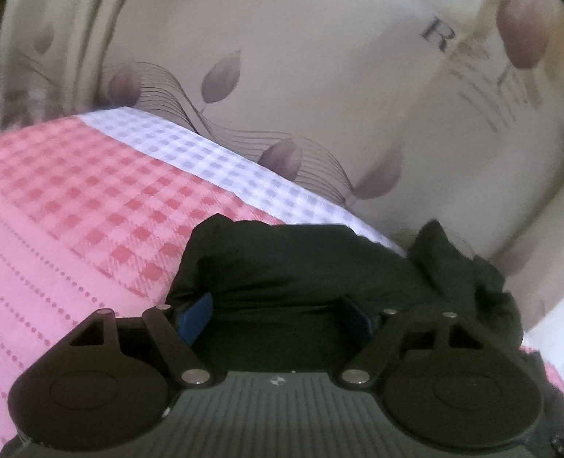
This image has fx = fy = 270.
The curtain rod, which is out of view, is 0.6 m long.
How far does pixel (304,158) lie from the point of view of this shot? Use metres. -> 0.366
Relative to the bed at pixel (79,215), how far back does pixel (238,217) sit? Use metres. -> 0.094
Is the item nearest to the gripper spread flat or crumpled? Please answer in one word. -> Crumpled
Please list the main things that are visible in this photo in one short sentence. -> The photo shows a black piece of fabric, a red, white and blue checked cloth, a pale leaf-patterned fabric behind it, and a dark gripper.
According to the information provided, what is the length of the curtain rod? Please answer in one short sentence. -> The curtain rod is 0.6 m long.
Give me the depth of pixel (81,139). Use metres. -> 0.232
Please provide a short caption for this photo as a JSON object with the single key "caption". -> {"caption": "A gripper close to a heap of black fabric on a checked surface"}
